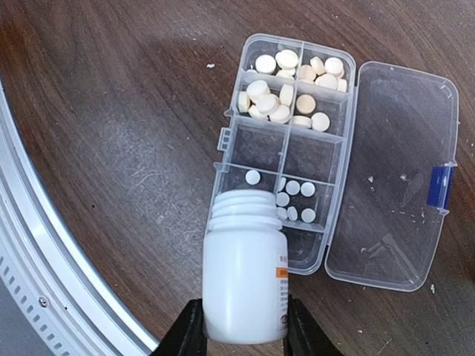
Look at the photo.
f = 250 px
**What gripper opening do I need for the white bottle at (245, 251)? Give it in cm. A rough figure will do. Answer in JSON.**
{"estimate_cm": 3}

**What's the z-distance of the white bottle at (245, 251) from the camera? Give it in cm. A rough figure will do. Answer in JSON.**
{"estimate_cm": 8}

